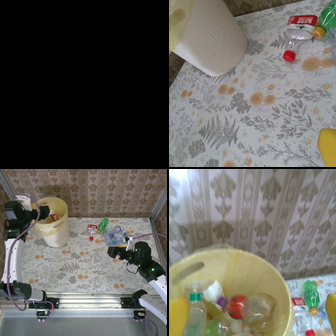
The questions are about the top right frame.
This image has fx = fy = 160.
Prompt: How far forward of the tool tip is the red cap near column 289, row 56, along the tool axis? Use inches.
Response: approximately 13.1 inches

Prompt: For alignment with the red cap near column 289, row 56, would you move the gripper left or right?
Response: right

